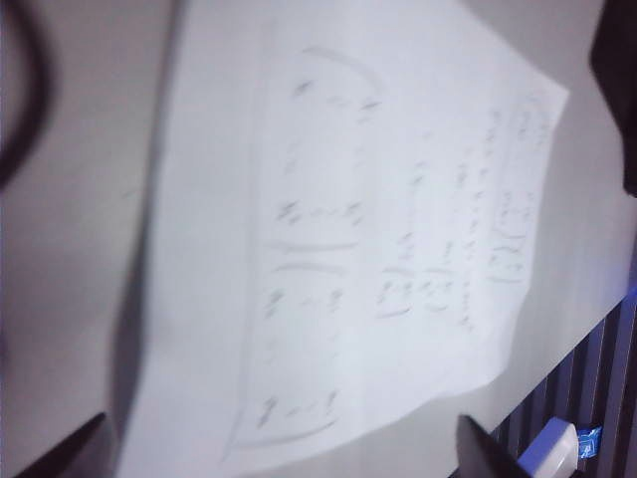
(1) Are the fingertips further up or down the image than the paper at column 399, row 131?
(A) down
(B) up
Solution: A
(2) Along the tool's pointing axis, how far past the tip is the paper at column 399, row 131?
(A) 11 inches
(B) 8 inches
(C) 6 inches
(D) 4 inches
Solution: C
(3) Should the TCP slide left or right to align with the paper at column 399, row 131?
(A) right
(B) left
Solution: A
